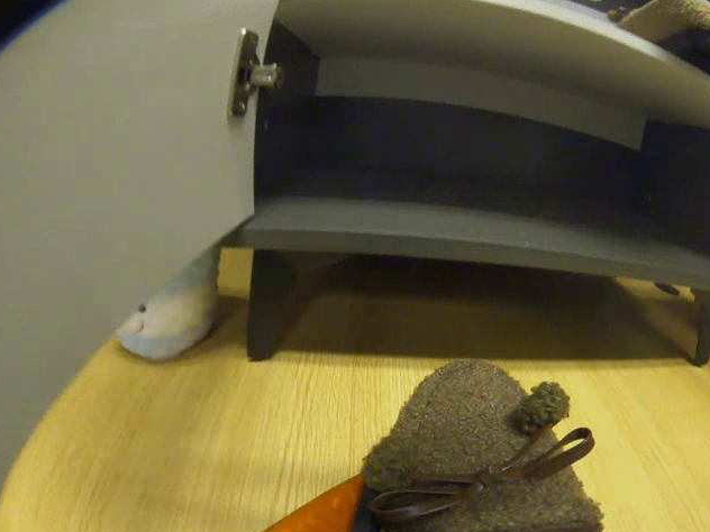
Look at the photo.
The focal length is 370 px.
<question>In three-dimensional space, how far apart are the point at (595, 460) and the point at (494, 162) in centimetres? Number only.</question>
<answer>36.7</answer>
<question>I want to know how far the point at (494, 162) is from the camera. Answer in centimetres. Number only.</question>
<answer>39.0</answer>
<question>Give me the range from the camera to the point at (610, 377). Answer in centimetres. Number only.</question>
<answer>23.5</answer>
